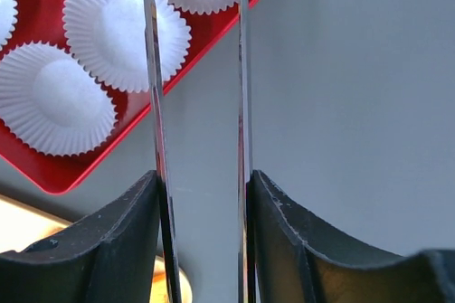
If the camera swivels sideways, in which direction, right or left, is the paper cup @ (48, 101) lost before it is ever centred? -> right
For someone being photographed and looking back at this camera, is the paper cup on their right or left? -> right
